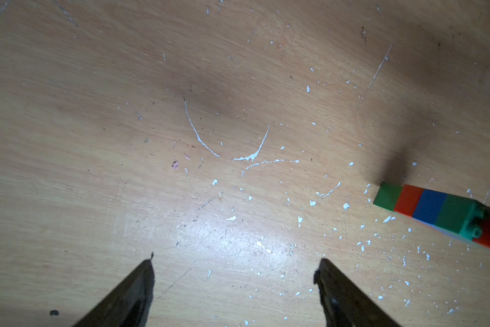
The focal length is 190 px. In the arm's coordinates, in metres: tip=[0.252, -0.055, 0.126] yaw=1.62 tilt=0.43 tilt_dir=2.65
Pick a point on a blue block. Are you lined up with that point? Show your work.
Blue block: pixel (431, 205)
Going straight down, the gripper lands at: (205, 197)
Offset right in the picture ≈ 0.218 m
Offset up in the picture ≈ -0.002 m
Picture right, in the arm's axes = (cos(yaw), sin(yaw)) = (cos(1.62), sin(1.62)) = (-0.049, 0.999)
Picture up, in the arm's axes = (-sin(yaw), cos(yaw)) = (-0.999, -0.049)
Move = offset right · picture right + offset up · picture up = 0.218 · (-0.049, 0.999) + (-0.002) · (-0.999, -0.049) = (-0.009, 0.218) m
New position = tip + move = (0.252, -0.055) + (-0.009, 0.218) = (0.243, 0.163) m
Distance to move = √((-0.009)² + 0.218²) = 0.218 m
Lined up (within 0.02 m)? 0.218 ≥ 0.02, so no
